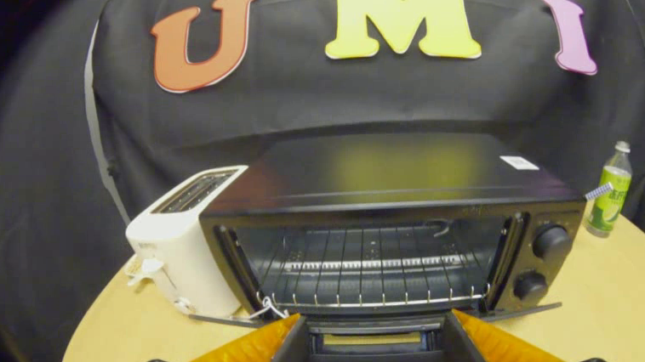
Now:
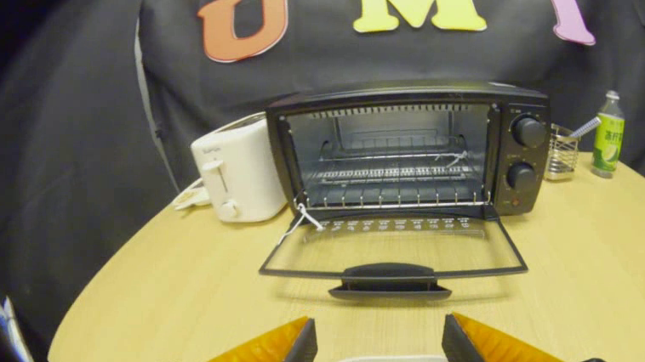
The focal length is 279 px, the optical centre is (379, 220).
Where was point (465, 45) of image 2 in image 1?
[455, 76]
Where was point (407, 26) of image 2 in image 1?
[389, 52]
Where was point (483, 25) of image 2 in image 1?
[478, 52]
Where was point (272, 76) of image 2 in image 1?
[229, 111]
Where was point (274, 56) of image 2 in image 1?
[231, 86]
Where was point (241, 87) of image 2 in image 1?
[193, 124]
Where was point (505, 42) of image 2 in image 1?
[501, 73]
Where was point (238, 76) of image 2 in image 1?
[191, 111]
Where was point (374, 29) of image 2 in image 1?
[350, 54]
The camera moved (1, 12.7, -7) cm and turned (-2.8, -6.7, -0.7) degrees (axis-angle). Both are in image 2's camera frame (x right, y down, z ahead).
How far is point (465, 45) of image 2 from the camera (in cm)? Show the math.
In image 1: (455, 76)
Lens distortion: too large to triangulate
Depth by eye ~ 54.0 cm
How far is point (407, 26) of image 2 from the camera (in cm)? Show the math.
In image 1: (389, 52)
Lens distortion: too large to triangulate
Depth by eye ~ 53.0 cm
